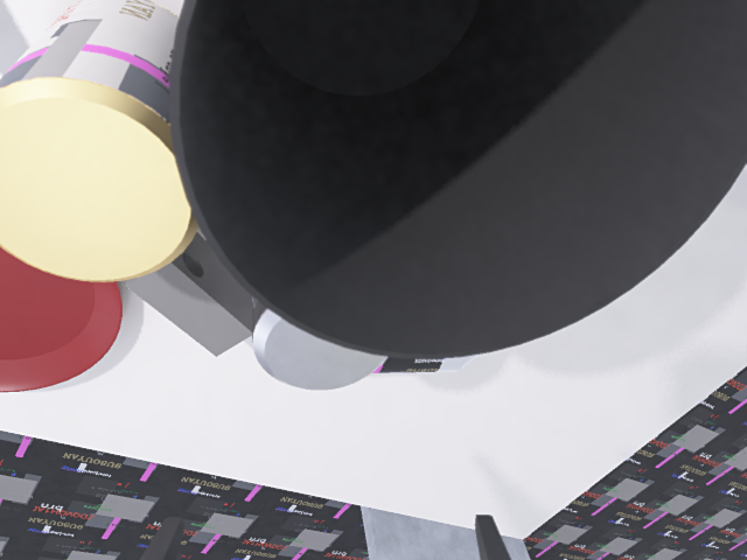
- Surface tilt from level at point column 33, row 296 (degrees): 0
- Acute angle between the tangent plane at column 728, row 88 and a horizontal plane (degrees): 90
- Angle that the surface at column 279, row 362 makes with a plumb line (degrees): 90
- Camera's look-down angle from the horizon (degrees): 51
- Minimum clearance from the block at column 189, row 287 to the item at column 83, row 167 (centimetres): 3.5
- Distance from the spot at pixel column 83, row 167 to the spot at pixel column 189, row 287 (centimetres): 12.2
